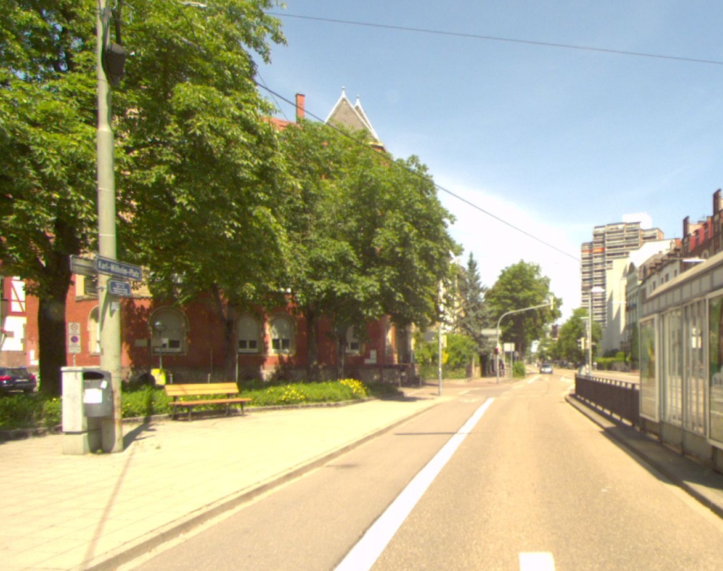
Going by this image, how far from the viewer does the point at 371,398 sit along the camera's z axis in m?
22.3

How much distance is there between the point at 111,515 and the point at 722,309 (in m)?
7.05

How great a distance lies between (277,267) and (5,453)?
10319mm

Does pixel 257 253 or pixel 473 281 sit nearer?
pixel 257 253

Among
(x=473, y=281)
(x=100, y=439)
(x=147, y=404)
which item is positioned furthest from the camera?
(x=473, y=281)

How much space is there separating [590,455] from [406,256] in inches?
508

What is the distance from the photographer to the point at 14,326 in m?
49.4

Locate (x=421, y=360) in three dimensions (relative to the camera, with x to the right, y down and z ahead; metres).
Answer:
(4.90, 5.81, 43.80)

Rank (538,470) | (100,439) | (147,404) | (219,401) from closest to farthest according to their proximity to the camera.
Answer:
(538,470), (100,439), (147,404), (219,401)

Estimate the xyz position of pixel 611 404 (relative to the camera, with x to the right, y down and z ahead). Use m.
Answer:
(6.37, 2.97, 13.11)

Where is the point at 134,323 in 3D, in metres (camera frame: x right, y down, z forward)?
(-11.70, 2.34, 34.76)

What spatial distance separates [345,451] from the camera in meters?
10.4

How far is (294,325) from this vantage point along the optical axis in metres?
39.1

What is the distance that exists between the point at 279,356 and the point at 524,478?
32.0 metres

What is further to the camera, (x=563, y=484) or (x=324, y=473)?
(x=324, y=473)

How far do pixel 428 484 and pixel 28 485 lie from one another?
502cm

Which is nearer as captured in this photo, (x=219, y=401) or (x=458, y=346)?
(x=219, y=401)

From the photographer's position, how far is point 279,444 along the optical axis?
37.5 ft

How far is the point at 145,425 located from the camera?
13.8 metres

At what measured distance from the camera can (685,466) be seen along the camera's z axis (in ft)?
22.8

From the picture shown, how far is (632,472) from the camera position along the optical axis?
7.19 m

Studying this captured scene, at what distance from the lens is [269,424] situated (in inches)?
570

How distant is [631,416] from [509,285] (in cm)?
4969
